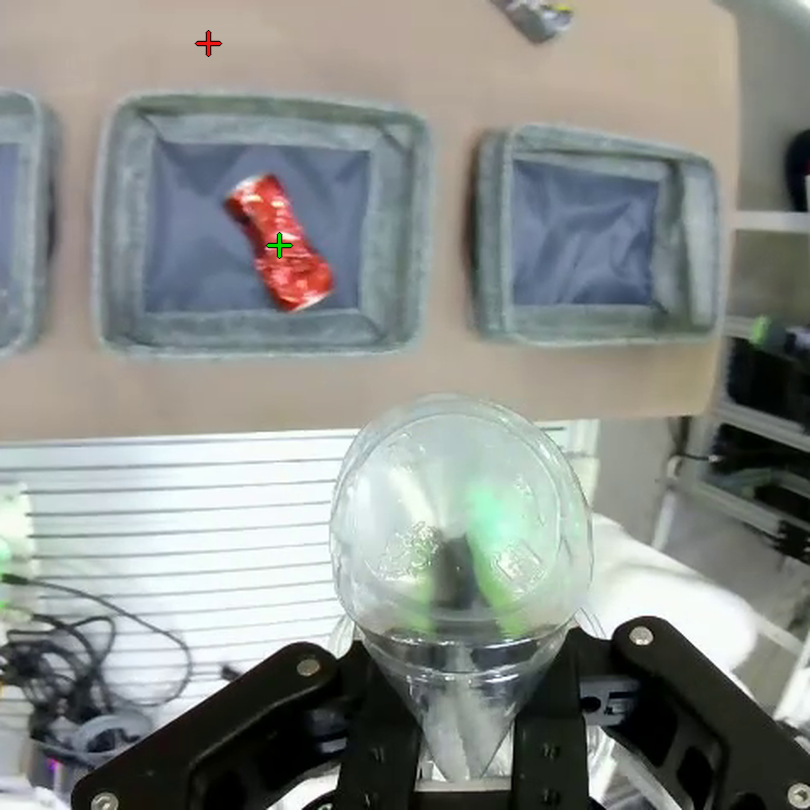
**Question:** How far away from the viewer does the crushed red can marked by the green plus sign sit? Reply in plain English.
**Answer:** The crushed red can marked by the green plus sign has a depth from the camera of 20.2 inches.

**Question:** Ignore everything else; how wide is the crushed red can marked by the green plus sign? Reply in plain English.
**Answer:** The physical width of the crushed red can marked by the green plus sign comes out to 1.8 inches.

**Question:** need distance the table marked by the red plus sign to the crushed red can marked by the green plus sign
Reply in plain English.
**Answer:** The vector from the table marked by the red plus sign to the crushed red can marked by the green plus sign has a length of 8.6 inches.

